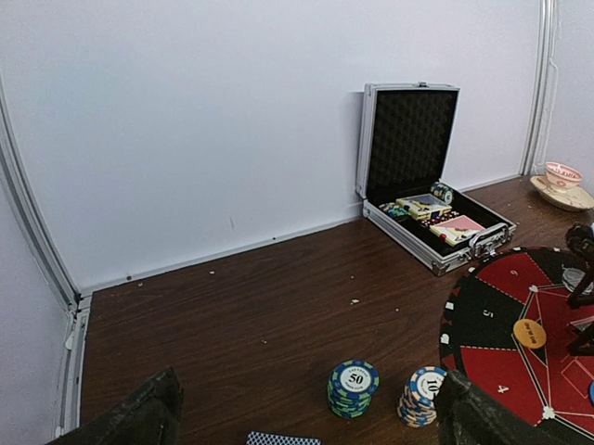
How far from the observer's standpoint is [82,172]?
0.365 meters

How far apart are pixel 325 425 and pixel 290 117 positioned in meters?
0.416

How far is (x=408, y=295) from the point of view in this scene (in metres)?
0.395

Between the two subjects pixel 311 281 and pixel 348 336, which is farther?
pixel 311 281

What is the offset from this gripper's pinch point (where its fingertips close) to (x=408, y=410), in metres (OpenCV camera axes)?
(0.090, 0.104, 0.141)

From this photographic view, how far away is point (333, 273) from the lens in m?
0.443

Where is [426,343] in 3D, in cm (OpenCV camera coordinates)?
(13.9, 12.8, 32.6)

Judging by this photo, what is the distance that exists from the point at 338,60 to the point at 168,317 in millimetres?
456

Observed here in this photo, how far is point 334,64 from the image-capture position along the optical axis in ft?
1.469

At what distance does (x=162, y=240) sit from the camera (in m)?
0.468

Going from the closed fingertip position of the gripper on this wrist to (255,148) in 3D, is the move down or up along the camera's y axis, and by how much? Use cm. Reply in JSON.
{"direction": "up", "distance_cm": 18.0}

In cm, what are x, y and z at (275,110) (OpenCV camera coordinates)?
(-4.6, -18.3, 44.7)

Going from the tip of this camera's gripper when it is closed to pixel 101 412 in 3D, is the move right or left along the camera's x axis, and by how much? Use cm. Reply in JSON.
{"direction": "left", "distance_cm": 22.0}

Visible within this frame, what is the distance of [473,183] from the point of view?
729mm

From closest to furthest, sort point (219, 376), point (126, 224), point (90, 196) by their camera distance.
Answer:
point (219, 376) < point (90, 196) < point (126, 224)

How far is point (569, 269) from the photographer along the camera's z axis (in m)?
0.401

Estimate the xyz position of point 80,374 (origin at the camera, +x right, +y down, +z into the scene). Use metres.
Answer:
(-0.275, 0.174, 0.286)

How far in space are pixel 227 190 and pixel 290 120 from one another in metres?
0.146

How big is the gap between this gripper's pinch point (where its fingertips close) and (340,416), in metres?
0.207

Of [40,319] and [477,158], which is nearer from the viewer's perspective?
[40,319]

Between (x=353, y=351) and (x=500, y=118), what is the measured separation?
0.710m

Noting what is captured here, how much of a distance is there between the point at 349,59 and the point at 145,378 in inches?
20.99

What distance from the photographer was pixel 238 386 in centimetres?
29.1

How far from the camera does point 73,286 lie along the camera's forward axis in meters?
0.420

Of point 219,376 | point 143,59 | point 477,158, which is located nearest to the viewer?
point 219,376

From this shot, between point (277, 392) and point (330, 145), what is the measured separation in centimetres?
39.1

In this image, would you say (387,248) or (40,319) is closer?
(40,319)
